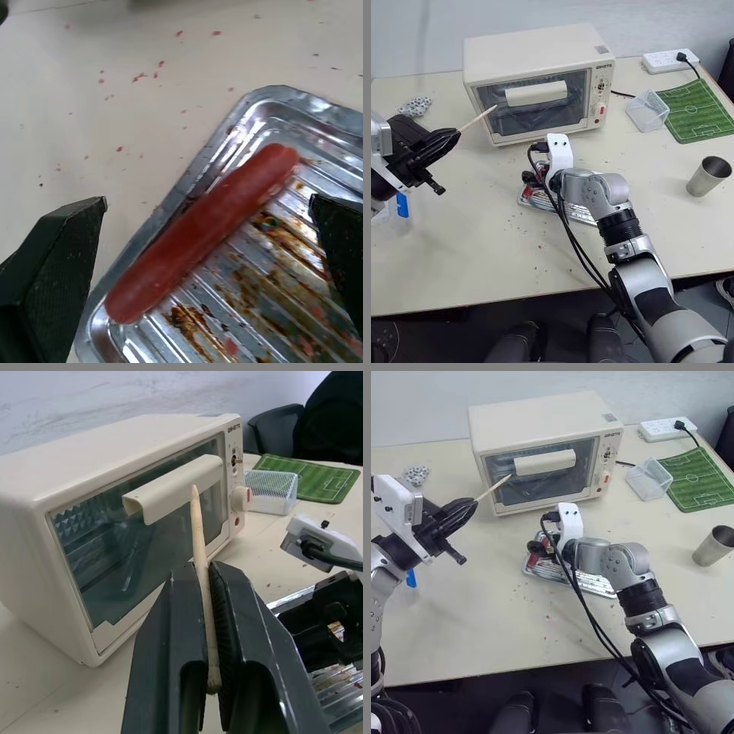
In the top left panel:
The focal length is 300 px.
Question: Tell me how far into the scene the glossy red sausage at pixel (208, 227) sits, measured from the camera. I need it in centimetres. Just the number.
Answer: 12.0

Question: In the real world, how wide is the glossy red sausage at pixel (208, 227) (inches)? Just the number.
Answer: 0.8

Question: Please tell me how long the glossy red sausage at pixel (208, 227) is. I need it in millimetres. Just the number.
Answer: 103

